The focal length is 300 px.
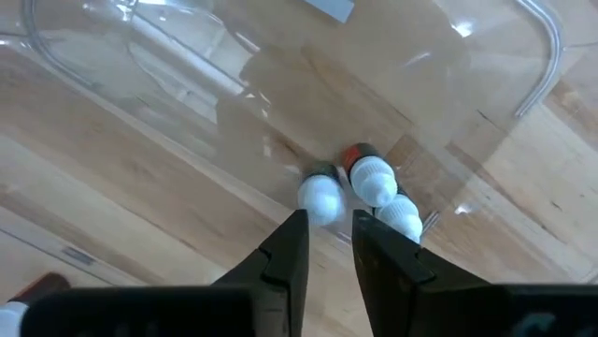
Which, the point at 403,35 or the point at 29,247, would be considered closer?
the point at 403,35

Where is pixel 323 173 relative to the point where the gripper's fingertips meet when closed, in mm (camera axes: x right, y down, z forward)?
(0, -16, 50)

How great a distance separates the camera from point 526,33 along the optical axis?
0.460ft

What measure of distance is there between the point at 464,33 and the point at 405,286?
13.0 centimetres

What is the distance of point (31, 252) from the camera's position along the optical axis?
0.584ft

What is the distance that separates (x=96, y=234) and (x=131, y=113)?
0.250ft

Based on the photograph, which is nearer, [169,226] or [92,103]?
[92,103]

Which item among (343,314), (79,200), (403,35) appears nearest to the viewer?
(403,35)

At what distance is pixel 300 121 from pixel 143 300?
127mm

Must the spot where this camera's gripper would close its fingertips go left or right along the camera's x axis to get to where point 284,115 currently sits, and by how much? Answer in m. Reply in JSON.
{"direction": "left", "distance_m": 0.020}

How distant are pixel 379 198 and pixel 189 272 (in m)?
0.127

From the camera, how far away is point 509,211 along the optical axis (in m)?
0.167

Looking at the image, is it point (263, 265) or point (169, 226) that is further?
point (169, 226)

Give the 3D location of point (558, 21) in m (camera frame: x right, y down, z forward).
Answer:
(0.117, -0.068, 0.139)

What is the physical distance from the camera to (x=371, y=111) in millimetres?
152

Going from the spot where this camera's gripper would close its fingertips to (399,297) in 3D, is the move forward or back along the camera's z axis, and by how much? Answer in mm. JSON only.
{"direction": "back", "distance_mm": 44}

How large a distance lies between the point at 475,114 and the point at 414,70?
0.127 feet

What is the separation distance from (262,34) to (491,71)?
112 mm

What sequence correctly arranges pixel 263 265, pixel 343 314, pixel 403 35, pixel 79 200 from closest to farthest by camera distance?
pixel 263 265, pixel 403 35, pixel 79 200, pixel 343 314

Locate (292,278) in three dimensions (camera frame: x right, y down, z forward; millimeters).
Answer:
(-2, 23, 63)

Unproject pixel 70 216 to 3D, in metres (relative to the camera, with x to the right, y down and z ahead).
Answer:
(-0.133, 0.027, 0.171)

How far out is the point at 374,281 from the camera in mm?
80

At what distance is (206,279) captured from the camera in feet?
0.599

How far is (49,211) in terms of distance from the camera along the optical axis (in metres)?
0.170

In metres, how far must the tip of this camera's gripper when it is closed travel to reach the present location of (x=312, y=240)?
0.069

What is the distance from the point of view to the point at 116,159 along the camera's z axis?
0.161 meters

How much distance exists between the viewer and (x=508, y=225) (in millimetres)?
169
